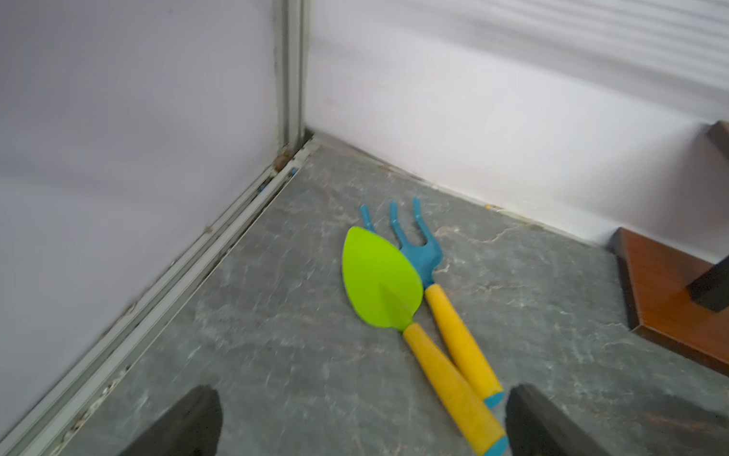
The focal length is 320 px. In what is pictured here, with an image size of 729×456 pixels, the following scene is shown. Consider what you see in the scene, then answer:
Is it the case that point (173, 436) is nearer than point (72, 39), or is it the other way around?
point (173, 436)

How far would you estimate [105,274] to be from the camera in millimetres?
274

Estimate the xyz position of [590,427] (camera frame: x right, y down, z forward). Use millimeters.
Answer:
(182, 150, 268)

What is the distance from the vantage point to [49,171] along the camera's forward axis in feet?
0.677

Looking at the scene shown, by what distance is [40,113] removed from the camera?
0.628 ft

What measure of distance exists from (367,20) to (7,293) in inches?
15.78

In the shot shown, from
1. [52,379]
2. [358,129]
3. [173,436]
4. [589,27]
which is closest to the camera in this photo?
[173,436]

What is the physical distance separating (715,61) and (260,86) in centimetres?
47.0

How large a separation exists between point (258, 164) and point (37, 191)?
266mm

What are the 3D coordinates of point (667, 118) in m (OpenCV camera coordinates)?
(0.318, -0.108, 0.343)

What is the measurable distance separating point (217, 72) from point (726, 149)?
489mm

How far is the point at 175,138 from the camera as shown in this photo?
0.977ft

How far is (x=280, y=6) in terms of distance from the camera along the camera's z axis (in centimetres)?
37.1

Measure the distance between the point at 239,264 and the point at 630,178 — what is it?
45.1 cm

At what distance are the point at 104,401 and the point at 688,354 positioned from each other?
1.663 feet

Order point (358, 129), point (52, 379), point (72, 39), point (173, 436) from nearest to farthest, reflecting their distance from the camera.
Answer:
point (173, 436) < point (72, 39) < point (52, 379) < point (358, 129)

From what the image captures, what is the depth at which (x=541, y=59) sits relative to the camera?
34.8 centimetres

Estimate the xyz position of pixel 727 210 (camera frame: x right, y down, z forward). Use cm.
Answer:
(41.1, -1.9, 37.4)

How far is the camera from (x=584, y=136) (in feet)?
1.239

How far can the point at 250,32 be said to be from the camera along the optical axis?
34.9 centimetres

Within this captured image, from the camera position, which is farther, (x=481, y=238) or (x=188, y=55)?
(x=481, y=238)

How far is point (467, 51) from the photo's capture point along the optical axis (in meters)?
0.365

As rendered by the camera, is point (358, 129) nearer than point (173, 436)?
No
